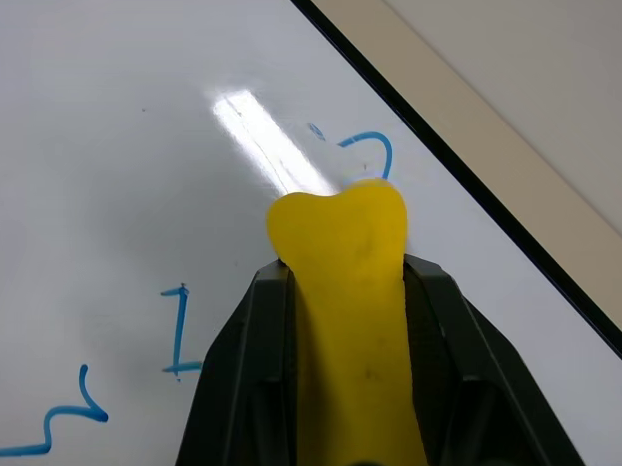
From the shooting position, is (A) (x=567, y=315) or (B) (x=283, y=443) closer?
(B) (x=283, y=443)

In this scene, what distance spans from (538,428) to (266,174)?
3.71 inches

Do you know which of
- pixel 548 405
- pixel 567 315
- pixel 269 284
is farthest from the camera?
pixel 567 315

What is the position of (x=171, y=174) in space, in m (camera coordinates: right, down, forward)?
(-0.044, -0.019, 0.125)

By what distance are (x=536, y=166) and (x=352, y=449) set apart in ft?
0.34

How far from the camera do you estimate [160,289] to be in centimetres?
11.8

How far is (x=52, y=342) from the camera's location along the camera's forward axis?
0.12 metres

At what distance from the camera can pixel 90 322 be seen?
11.7cm

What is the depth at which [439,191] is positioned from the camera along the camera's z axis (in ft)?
0.40

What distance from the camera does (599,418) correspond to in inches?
4.24

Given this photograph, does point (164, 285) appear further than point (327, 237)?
Yes

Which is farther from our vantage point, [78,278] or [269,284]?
[78,278]

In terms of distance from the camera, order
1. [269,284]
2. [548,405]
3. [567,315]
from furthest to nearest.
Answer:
[567,315]
[269,284]
[548,405]

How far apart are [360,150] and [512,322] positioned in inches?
2.66

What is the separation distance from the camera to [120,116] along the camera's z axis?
0.13 metres

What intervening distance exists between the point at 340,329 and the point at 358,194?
0.03 metres

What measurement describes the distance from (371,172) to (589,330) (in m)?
0.08

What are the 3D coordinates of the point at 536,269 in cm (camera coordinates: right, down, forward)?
(6.7, 1.1, 11.6)

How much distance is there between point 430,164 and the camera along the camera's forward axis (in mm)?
123

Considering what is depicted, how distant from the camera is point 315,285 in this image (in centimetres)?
8.9

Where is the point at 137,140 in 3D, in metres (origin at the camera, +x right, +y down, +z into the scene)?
(-0.056, -0.030, 0.127)

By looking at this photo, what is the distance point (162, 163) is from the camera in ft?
0.41

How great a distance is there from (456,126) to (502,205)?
30mm
